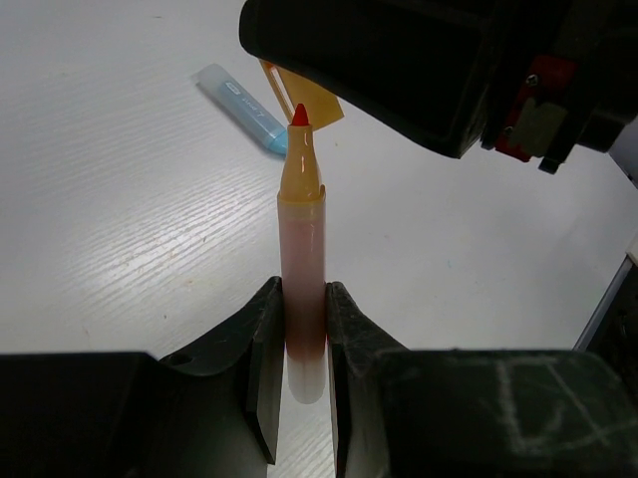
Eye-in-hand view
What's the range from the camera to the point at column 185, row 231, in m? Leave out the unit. 0.263
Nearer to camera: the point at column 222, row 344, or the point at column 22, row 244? point at column 222, row 344
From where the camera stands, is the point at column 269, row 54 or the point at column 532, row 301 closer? point at column 269, row 54
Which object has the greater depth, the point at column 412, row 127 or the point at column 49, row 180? point at column 49, row 180
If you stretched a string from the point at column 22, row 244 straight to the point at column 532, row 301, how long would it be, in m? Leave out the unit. 0.407
